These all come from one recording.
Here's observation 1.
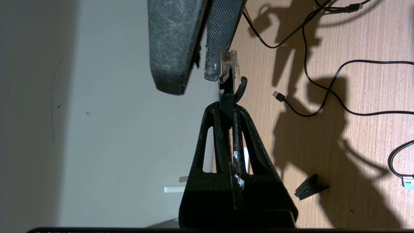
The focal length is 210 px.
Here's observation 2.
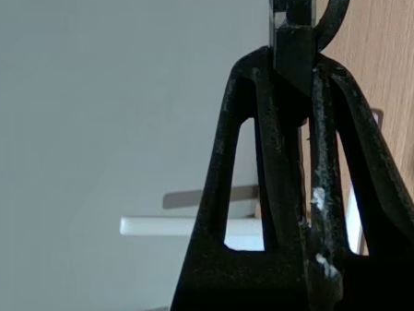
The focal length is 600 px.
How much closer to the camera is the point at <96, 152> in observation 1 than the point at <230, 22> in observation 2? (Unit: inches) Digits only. 5.4
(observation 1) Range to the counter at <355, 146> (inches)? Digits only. 14.8
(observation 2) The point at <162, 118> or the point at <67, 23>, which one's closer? point at <67, 23>
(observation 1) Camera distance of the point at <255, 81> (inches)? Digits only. 21.9
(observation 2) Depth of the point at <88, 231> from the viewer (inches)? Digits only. 20.6
